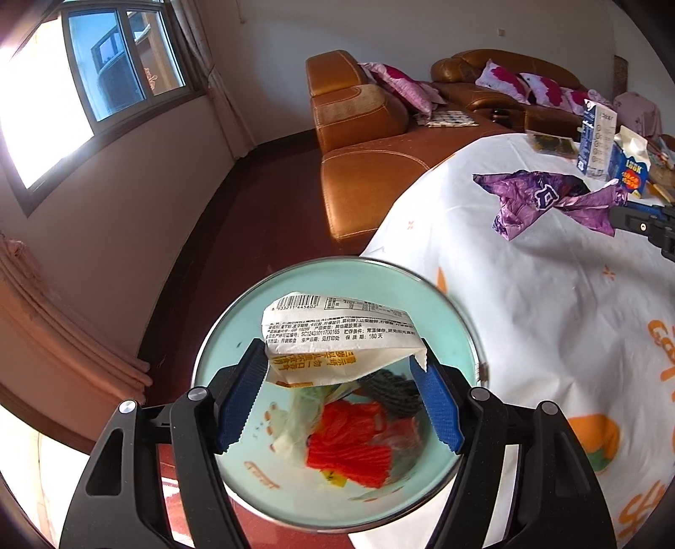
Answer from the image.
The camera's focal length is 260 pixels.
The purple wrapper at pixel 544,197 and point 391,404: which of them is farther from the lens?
point 391,404
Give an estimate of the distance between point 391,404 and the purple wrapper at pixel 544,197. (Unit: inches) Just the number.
9.5
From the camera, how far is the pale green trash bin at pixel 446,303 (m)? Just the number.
0.180
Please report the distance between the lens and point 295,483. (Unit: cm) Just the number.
17.7
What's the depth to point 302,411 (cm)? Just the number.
22.7
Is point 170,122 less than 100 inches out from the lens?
yes
